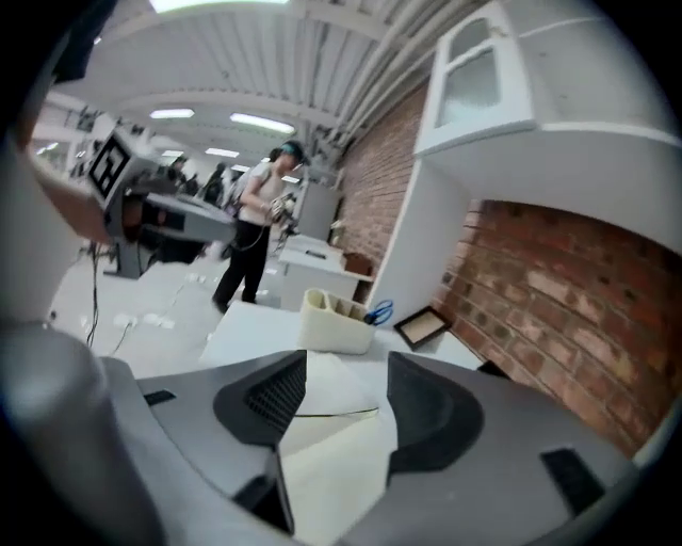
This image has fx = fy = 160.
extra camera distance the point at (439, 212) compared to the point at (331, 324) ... 9.9 cm.
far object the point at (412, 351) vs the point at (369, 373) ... The point at (412, 351).
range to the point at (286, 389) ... 7.0 cm.
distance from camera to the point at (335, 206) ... 228.8 cm.
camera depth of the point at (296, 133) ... 274.0 cm.
